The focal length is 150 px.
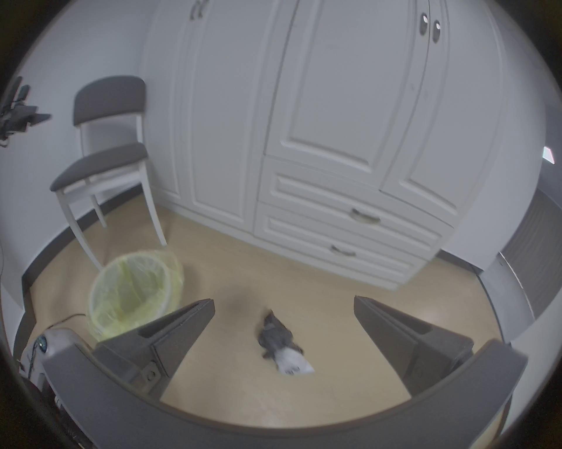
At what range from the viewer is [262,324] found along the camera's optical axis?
1.533ft

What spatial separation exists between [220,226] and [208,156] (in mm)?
351

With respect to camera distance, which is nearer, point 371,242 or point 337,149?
point 337,149

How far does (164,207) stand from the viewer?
2.744 ft

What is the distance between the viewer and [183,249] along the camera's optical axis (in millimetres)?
638

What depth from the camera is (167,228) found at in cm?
71.1

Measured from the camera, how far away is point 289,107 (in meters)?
0.379

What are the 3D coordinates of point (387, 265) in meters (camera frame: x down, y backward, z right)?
(0.178, -0.576, 0.470)

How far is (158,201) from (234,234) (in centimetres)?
60.2

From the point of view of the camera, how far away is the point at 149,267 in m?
0.304

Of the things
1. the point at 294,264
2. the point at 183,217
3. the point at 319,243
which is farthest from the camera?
the point at 183,217

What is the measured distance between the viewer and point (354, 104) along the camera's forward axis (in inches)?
12.82

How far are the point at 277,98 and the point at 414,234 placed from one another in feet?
2.189

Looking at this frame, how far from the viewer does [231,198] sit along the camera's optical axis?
626mm

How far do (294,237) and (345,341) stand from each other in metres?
0.463

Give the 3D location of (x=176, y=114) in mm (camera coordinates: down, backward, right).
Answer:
(-465, -468, -441)

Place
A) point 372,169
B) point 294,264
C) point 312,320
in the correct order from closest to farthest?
point 372,169 < point 312,320 < point 294,264

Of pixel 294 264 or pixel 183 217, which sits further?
pixel 183 217

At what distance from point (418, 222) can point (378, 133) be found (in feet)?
1.147

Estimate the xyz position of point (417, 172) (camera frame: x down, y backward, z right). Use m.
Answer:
(-0.162, -0.360, 0.426)

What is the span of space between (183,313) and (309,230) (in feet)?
1.840

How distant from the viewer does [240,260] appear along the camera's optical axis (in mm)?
667

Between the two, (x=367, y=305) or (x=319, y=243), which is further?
(x=319, y=243)
